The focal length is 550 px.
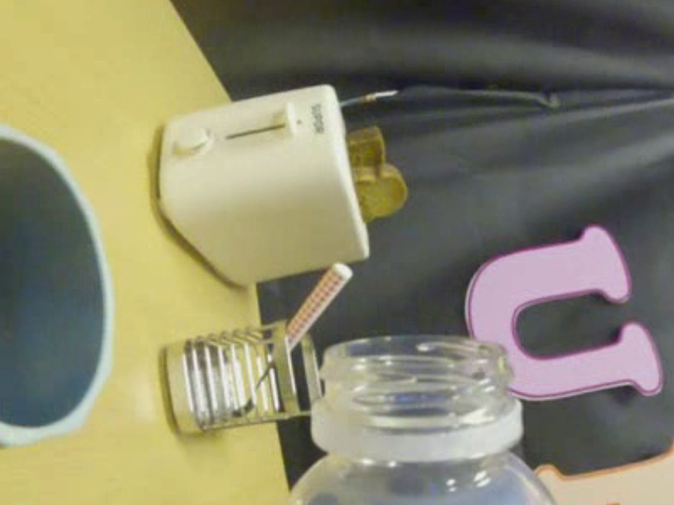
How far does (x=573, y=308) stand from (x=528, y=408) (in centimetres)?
20.7

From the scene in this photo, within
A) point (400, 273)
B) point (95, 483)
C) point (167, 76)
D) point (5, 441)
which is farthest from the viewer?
point (400, 273)

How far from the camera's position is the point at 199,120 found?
496mm

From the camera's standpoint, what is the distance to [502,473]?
0.304 ft

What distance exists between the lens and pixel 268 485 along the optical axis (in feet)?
1.466

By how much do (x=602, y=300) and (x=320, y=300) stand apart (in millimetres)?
645

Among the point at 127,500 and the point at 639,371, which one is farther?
the point at 639,371

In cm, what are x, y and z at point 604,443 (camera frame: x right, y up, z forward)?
(38.4, -30.1, 68.2)

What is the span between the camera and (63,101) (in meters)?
0.351

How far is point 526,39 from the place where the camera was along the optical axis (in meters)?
1.034

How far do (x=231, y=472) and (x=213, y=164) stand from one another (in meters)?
0.288

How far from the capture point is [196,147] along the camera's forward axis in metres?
0.465

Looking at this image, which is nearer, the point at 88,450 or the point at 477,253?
the point at 88,450

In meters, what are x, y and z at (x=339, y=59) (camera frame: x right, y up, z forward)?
(-0.011, 0.448, 1.050)

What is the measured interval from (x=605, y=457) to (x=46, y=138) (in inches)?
31.17

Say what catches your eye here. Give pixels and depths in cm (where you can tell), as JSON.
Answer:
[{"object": "small ribbed glass holder", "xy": [231, 379]}, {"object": "cream toaster", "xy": [258, 182], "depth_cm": 45.6}]

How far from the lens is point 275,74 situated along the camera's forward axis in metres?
1.060

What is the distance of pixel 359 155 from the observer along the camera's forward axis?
22.32 inches
